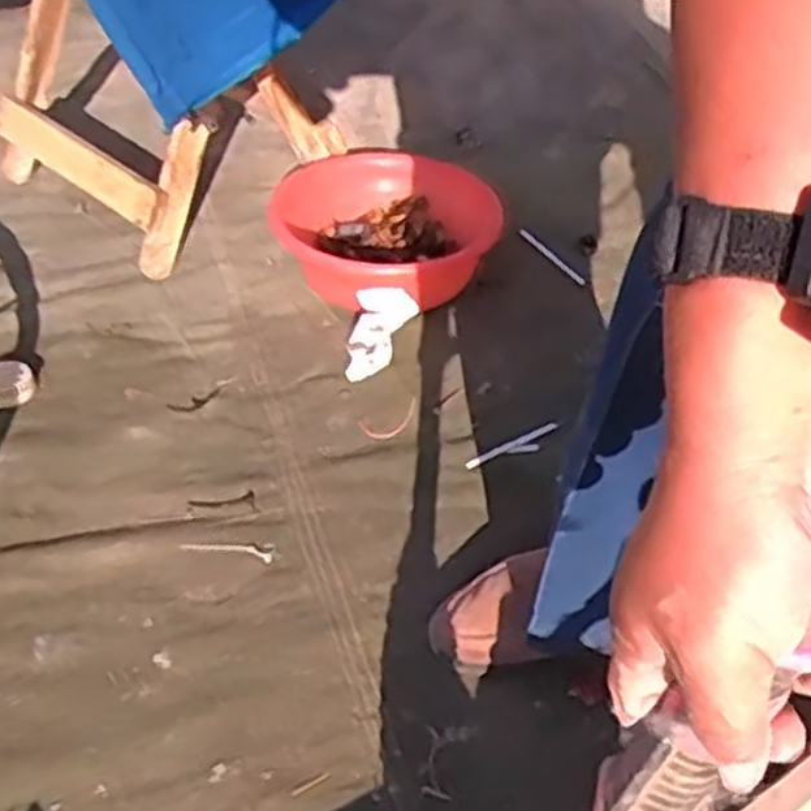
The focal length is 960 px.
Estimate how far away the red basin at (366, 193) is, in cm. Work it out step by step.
Edges: (267, 222), (505, 222)
True size ~ 28.1 cm
Size in pixels = 505 - 267 = 238 px
Distance from the camera = focal length * true size / size in pixels = 960 * 28.1 / 238 = 113.3 cm
